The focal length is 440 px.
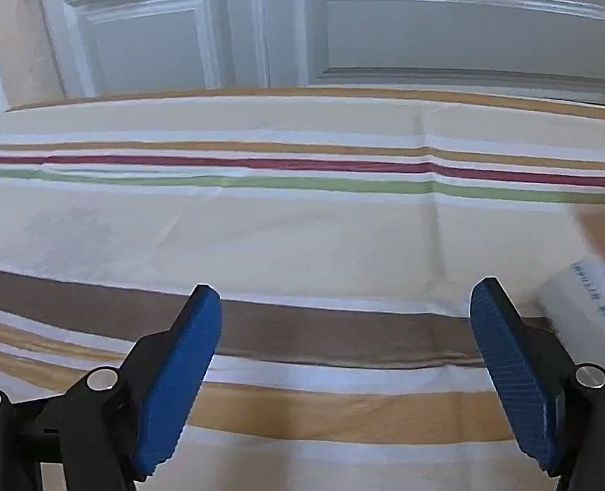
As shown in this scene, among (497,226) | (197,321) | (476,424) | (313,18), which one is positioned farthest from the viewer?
(313,18)

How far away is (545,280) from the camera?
20.2cm

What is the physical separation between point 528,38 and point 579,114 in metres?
0.339

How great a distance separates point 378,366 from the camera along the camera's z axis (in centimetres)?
18.1

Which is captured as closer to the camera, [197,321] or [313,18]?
[197,321]

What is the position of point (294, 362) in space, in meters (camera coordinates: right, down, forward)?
(-0.004, 0.051, 0.185)

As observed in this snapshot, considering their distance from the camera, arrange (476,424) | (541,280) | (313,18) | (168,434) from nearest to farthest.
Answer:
(168,434) < (476,424) < (541,280) < (313,18)

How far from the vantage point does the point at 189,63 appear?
634 millimetres

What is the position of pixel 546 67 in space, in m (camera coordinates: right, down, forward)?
(0.407, -0.289, 0.597)

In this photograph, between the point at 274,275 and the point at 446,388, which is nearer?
the point at 446,388

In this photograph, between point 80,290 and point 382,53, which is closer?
point 80,290

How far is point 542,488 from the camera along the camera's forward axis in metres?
0.130

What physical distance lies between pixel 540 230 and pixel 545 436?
194mm

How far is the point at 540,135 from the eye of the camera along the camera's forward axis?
0.980ft

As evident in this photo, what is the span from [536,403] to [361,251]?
16.0 cm

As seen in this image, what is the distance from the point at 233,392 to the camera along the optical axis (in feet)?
0.579

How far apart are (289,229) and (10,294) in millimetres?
176

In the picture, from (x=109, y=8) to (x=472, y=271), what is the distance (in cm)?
65.7

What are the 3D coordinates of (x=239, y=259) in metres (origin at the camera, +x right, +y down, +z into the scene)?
(-0.034, 0.008, 0.231)

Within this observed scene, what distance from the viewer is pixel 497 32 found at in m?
0.566

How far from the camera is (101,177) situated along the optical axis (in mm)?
295

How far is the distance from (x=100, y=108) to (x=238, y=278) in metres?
0.273

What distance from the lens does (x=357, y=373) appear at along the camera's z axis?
0.179 m
